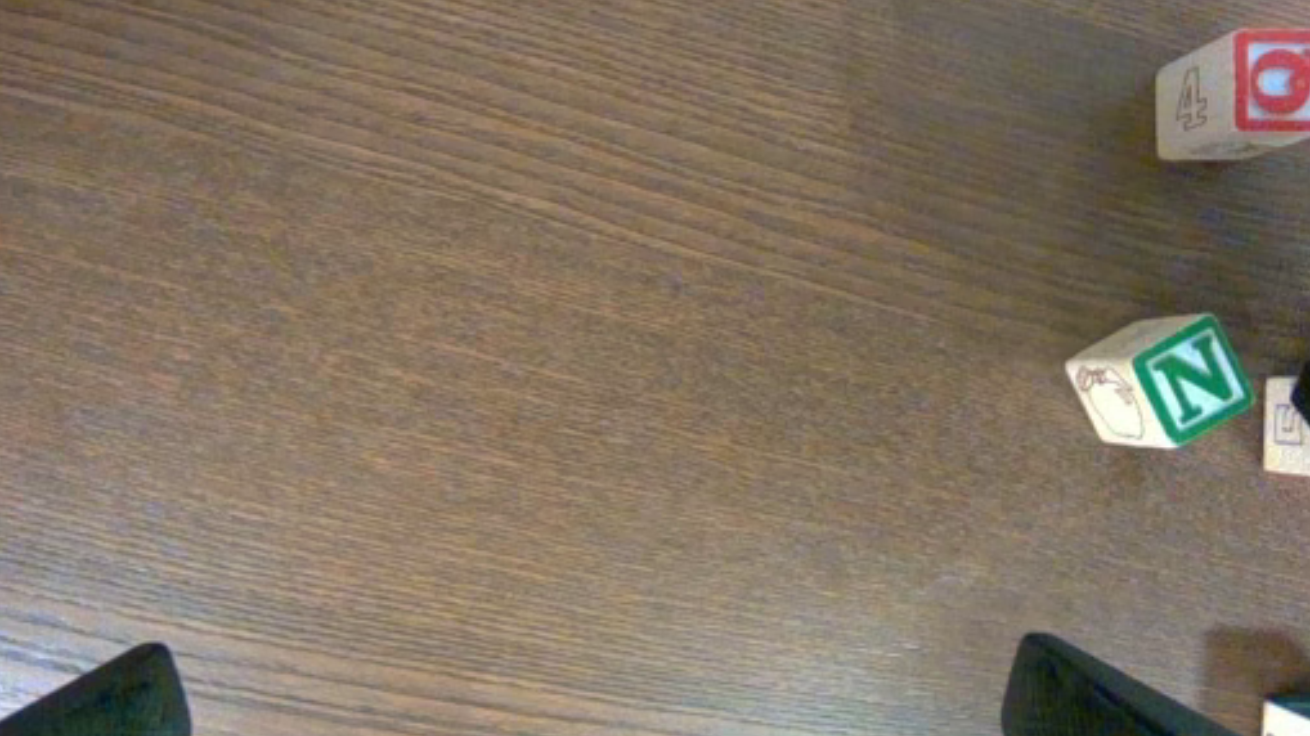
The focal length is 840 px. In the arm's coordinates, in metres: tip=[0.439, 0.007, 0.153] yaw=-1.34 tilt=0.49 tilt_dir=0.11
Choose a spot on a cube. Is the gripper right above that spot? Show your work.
Cube: pixel (1244, 93)
Spot straight below the gripper: (566, 518)
Offset right in the picture ≈ 0.194 m
Offset up in the picture ≈ 0.125 m
Picture right, in the arm's axes = (cos(yaw), sin(yaw)) = (cos(-1.34), sin(-1.34)) = (0.229, -0.973)
Picture up, in the arm's axes = (-sin(yaw), cos(yaw)) = (0.973, 0.229)
Move = offset right × picture right + offset up × picture up = 0.194 × (0.229, -0.973) + 0.125 × (0.973, 0.229) = (0.166, -0.160) m
Goal = tip + move = (0.439, 0.007) + (0.166, -0.160) = (0.605, -0.153) m
Distance to move = √(0.166² + (-0.160)²) = 0.231 m
Lined up (within 0.02 m)? 0.231 ≥ 0.02, so no
